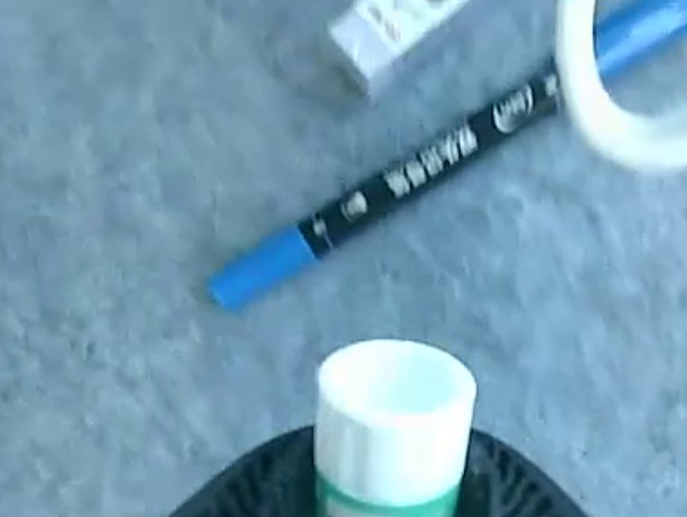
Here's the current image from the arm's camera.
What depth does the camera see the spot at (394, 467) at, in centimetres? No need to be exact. Looks like 10 centimetres.
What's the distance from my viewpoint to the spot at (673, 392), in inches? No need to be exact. Roughly 7 inches from the viewpoint.
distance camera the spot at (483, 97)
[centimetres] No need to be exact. Looks like 21 centimetres.
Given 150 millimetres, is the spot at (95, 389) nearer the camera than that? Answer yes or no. no
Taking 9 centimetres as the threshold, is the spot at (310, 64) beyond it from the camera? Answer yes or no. yes
